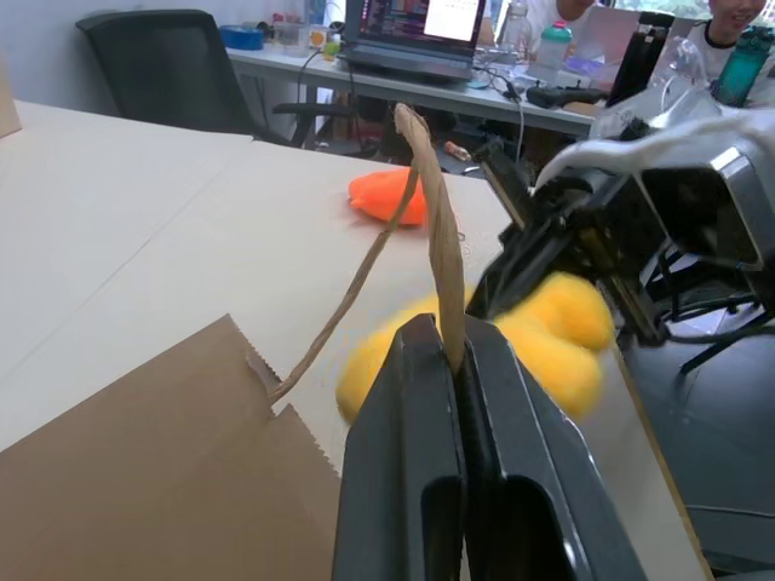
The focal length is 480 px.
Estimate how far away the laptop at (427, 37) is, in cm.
111.0
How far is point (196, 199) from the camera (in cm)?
53.9
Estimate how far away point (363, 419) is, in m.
0.067
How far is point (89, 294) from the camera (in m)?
0.383
